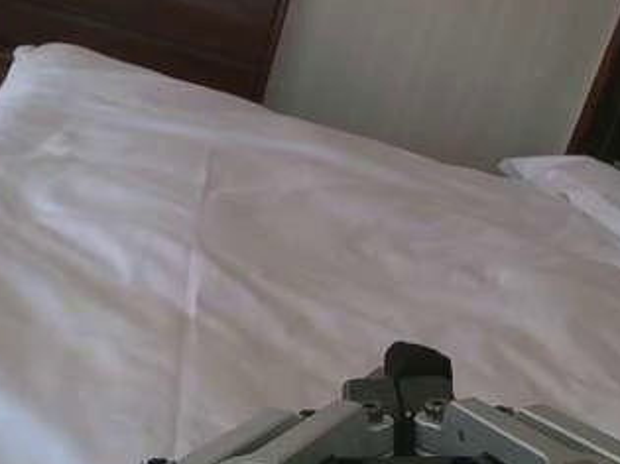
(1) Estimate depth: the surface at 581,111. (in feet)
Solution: 12.1 feet
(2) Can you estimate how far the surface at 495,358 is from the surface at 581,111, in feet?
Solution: 10.5 feet
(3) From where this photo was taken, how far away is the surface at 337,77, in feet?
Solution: 11.5 feet
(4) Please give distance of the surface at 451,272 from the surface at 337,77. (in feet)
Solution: 8.7 feet
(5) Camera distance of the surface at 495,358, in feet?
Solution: 2.5 feet
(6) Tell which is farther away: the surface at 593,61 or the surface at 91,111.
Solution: The surface at 593,61
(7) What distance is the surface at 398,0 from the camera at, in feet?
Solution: 11.2 feet
